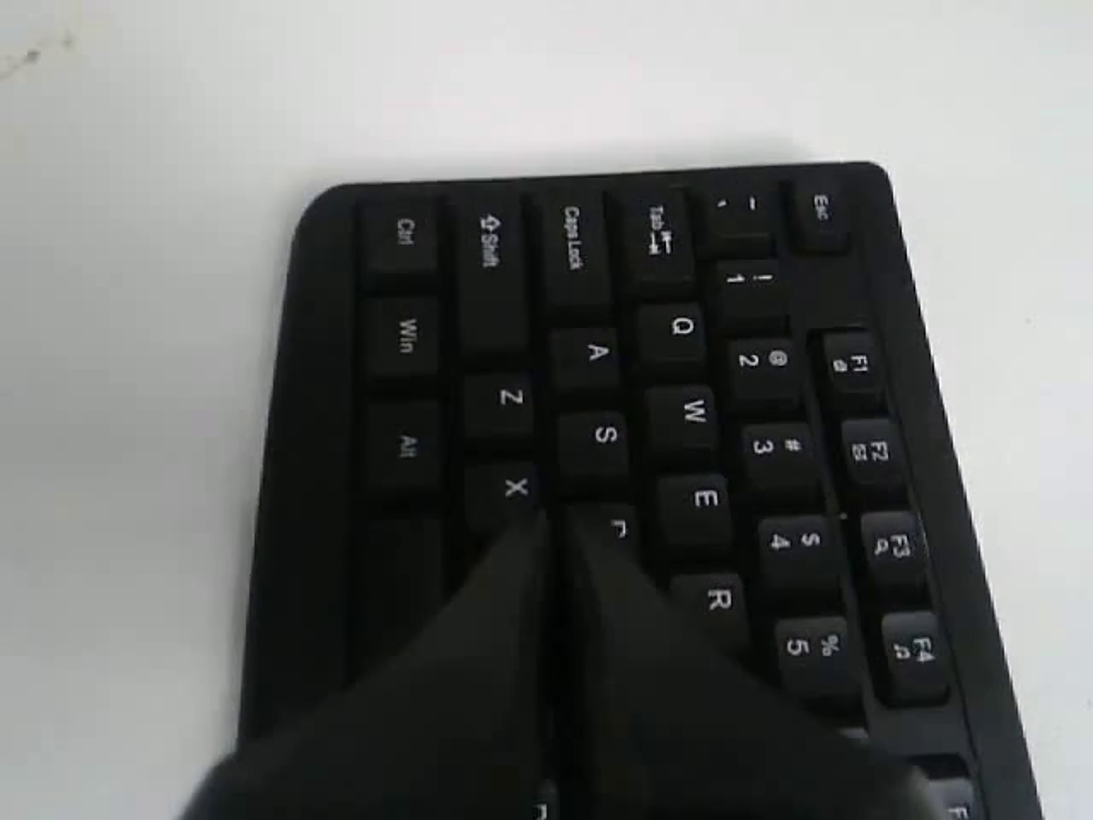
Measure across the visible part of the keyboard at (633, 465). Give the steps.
Physical size ≈ 14.4 cm
Opposite edges: (269, 432), (963, 496)
Size in pixels = sqrt((963 - 269)^2 + (496 - 432)^2) = 697 px
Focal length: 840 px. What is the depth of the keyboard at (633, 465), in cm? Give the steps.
Depth = focal length * physical size / size in pixels = 840 * 14.4 / 697 = 17.4 cm
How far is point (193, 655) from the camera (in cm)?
17.1
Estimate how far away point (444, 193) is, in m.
0.196
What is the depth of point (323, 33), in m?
0.227
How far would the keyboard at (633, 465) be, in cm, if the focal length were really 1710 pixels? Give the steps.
Depth = focal length * physical size / size in pixels = 1710 * 14.4 / 697 = 35.3 cm
